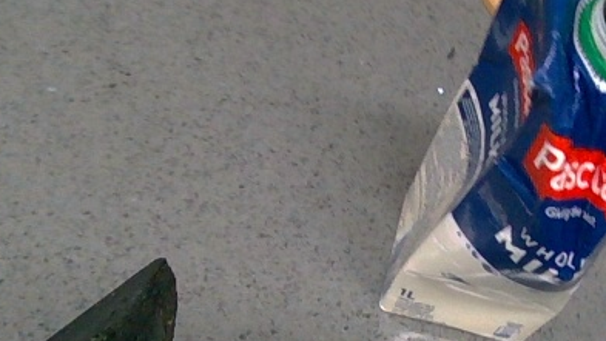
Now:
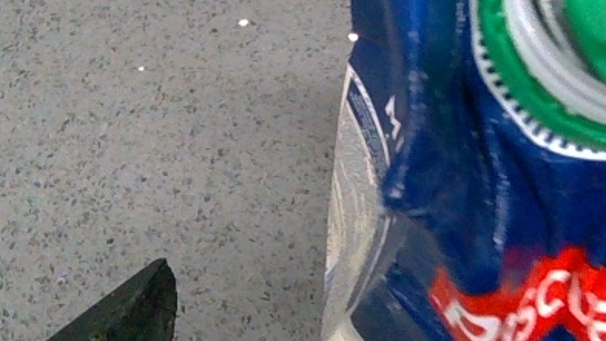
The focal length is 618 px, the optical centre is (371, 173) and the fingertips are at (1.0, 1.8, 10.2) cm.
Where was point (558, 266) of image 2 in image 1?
[591, 159]
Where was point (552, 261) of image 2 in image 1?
[589, 153]
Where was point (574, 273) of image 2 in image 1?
[597, 166]
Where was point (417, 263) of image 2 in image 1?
[521, 145]
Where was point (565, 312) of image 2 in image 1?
[588, 190]
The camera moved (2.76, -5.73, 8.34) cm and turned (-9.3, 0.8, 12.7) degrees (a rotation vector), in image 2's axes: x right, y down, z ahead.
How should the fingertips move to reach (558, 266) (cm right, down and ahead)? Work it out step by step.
Same point in image 1: (591, 159)
Lens distortion: small
Corrected for the turn = (591, 159) rotated by (9.3, -0.8, -12.7) degrees = (567, 10)
Parallax in y = 10 - 266 = -256 px
Pixels from centre = 10 - 173 = -163 px
Depth = (focal length * move down - pixels from centre * move ahead) / parallax = (618 * (-5.73) - (-163) * 8.34) / (-256) = (-3541.14 - (-1359.42)) / (-256) = -2181.72 / (-256) = 8.5 cm
Right of the camera = (x - centre x) * depth / focal length = (558 - 371) * 8.5 / 618 = 2.6 cm
Down from the camera = (y - centre y) * depth / focal length = (266 - 173) * 8.5 / 618 = 1.3 cm
Offset = (right, down, depth) - fingertips = (2.6, 1.3, 8.5) - (1.0, 1.8, 10.2) = (1.6, -0.5, -1.7) cm
Would the fingertips close on that exact spot? maybe
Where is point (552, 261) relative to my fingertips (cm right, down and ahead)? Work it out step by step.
Same point in image 1: (589, 153)
Lens distortion: small
Corrected for the turn = (589, 153) rotated by (9.3, -0.8, -12.7) degrees = (564, 4)
Parallax in y = 4 - 261 = -257 px
Pixels from centre = 4 - 173 = -169 px
Depth = (focal length * move down - pixels from centre * move ahead) / parallax = (618 * (-5.73) - (-169) * 8.34) / (-257) = (-3541.14 - (-1409.46)) / (-257) = -2131.68 / (-257) = 8.3 cm
Right of the camera = (x - centre x) * depth / focal length = (552 - 371) * 8.3 / 618 = 2.4 cm
Down from the camera = (y - centre y) * depth / focal length = (261 - 173) * 8.3 / 618 = 1.2 cm
Offset = (right, down, depth) - fingertips = (2.4, 1.2, 8.3) - (1.0, 1.8, 10.2) = (1.4, -0.6, -1.9) cm
Would the fingertips close on that exact spot? maybe
